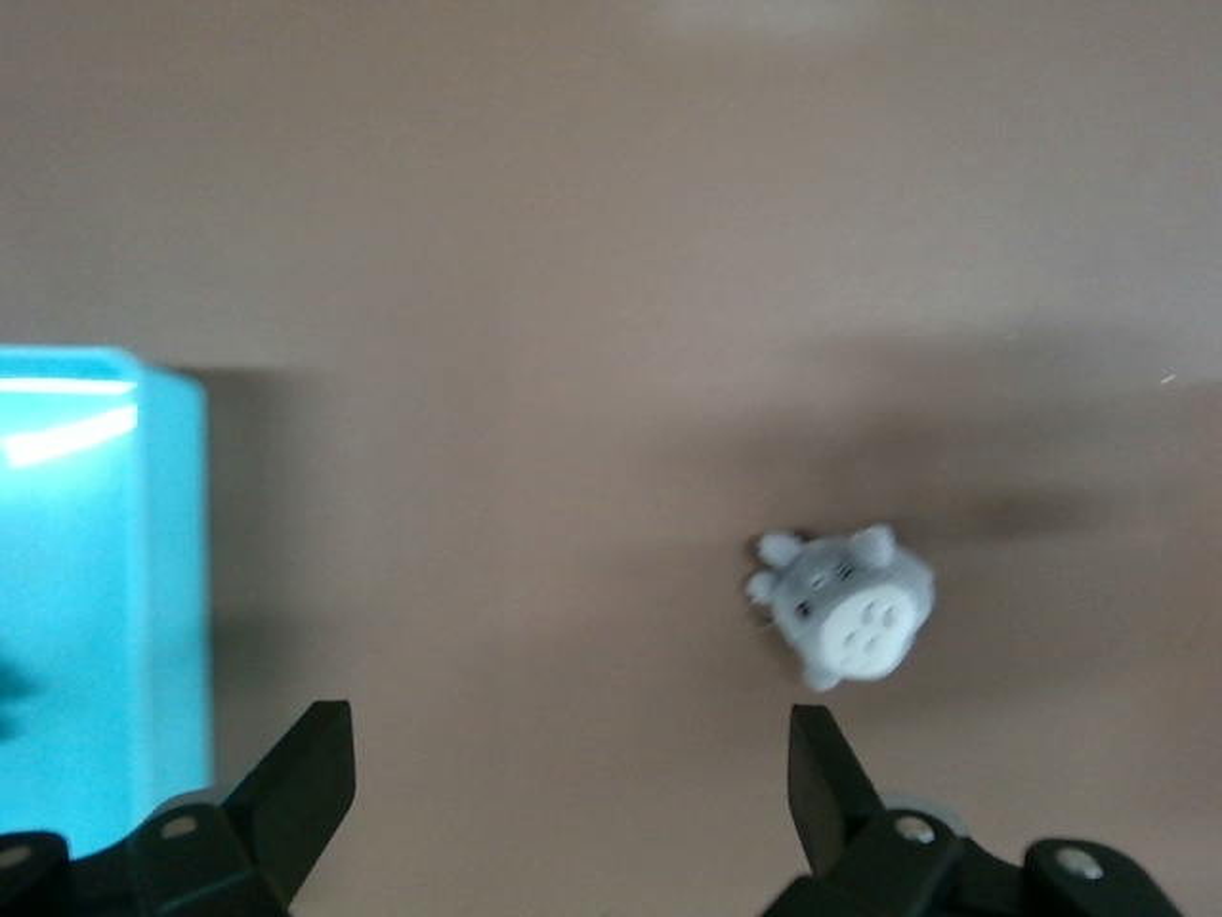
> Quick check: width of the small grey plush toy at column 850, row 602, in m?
About 0.097 m.
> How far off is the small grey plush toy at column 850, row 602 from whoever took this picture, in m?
About 0.426 m.
